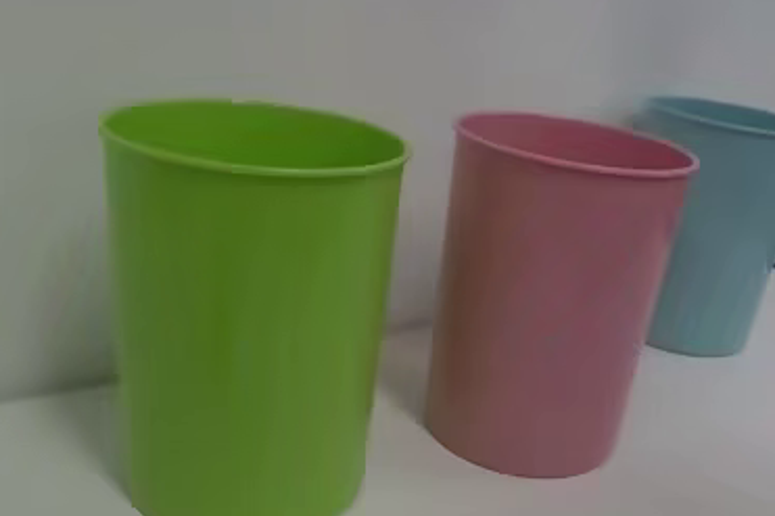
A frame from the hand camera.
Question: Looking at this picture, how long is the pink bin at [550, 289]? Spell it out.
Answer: Twenty-seven centimetres

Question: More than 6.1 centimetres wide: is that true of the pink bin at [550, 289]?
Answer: Yes

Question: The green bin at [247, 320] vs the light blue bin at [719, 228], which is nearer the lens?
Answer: The green bin

